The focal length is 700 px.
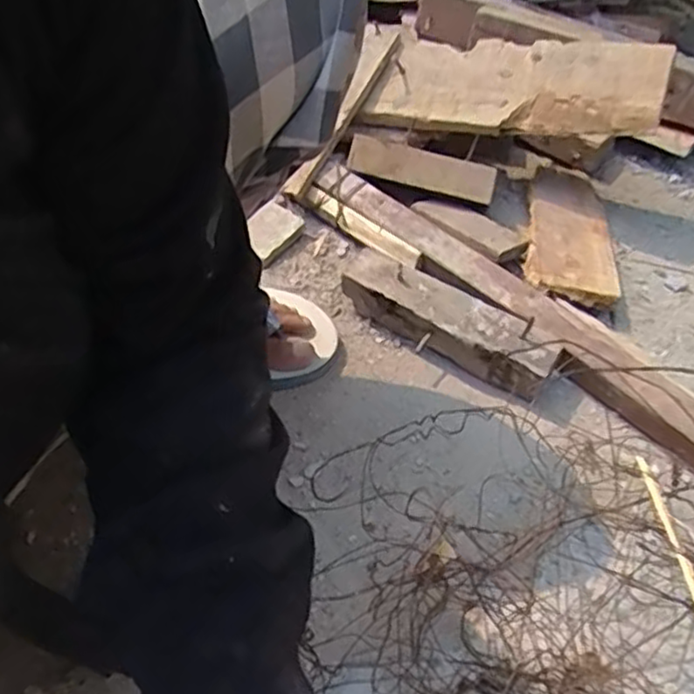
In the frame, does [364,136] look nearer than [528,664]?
No

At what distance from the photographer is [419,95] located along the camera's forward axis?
0.765 metres

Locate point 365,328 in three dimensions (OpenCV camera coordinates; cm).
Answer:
(1.7, -1.7, 64.7)

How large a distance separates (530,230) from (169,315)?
1.677 ft

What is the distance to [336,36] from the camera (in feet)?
1.144

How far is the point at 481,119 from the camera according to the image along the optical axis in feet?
2.366

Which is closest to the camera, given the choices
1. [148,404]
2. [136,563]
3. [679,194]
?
[136,563]

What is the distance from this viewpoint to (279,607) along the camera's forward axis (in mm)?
239

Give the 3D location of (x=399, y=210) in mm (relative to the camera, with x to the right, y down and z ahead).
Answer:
(52, -137, 697)

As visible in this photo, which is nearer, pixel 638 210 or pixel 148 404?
pixel 148 404

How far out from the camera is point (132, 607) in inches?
9.12

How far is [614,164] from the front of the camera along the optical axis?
84.6cm

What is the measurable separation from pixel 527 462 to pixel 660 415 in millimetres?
113

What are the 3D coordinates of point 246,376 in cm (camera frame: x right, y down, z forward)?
(-4.4, 1.3, 30.6)

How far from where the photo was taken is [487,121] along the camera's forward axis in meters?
0.720

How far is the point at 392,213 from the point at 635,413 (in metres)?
0.296

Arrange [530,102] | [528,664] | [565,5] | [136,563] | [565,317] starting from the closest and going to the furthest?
[136,563] < [528,664] < [565,317] < [530,102] < [565,5]

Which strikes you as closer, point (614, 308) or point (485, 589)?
point (485, 589)

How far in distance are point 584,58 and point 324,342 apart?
1.356 feet

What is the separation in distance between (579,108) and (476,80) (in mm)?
116

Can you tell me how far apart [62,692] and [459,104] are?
636 mm

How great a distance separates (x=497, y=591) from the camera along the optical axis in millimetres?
482

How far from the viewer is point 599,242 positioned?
696 mm
